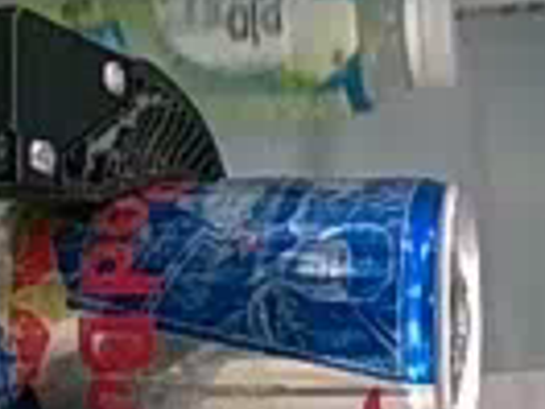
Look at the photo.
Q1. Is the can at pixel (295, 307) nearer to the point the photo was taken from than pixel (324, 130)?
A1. yes

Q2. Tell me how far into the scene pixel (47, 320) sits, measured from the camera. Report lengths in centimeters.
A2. Close to 16 cm.

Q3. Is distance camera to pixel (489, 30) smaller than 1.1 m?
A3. yes

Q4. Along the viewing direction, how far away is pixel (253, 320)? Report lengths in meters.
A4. Around 0.15 m.

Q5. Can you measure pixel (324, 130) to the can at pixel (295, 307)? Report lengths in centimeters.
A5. They're about 37 cm apart.

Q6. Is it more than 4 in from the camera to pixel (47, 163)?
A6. yes

